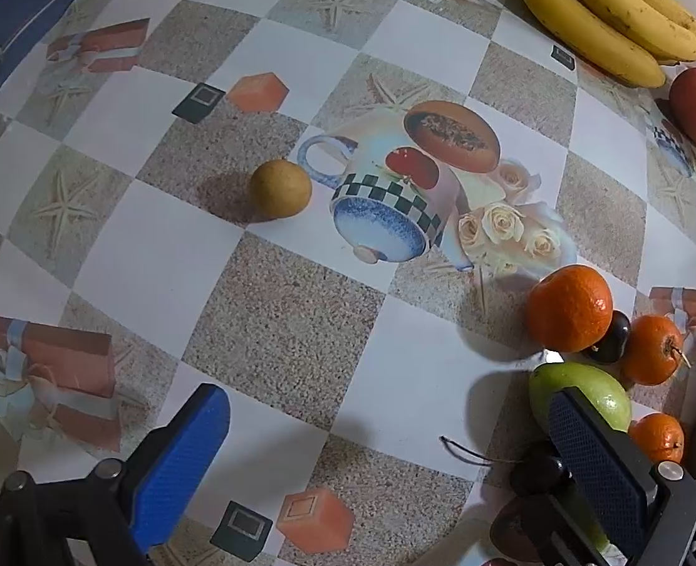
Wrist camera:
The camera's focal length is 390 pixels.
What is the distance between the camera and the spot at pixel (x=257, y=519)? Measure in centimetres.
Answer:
Close to 13.6 cm.
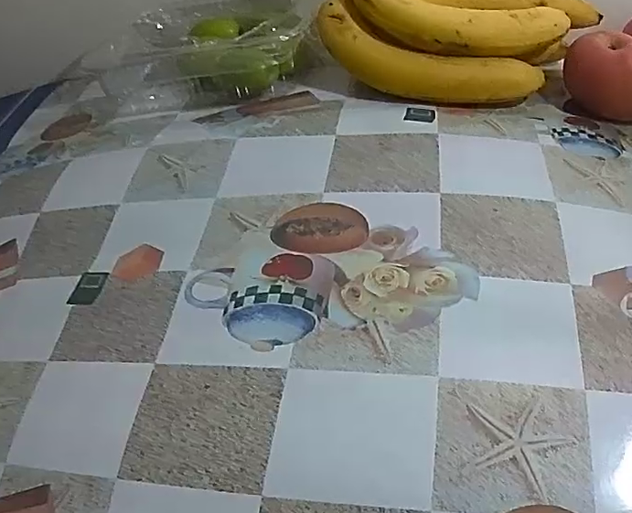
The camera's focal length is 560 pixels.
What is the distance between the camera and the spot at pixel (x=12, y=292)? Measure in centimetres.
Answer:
Close to 32.6 cm.
